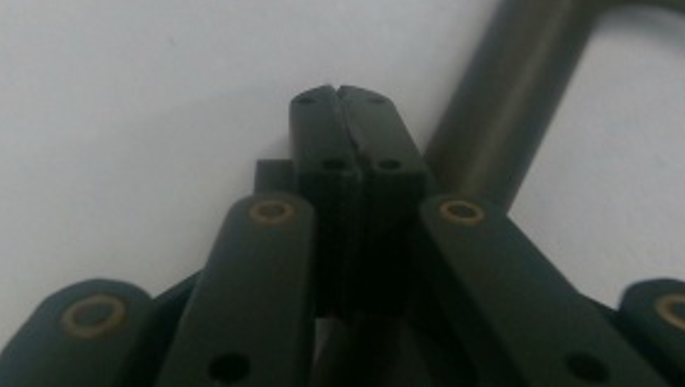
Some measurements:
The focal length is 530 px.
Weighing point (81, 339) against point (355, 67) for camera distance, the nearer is point (81, 339).
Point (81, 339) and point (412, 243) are 5 centimeters apart.
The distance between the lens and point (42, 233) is 10 centimeters.
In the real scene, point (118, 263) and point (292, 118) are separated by 5 centimeters, point to point.
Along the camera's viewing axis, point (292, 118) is 9 centimeters out.
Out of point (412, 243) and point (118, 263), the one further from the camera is point (118, 263).
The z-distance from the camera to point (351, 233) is 8 centimeters.
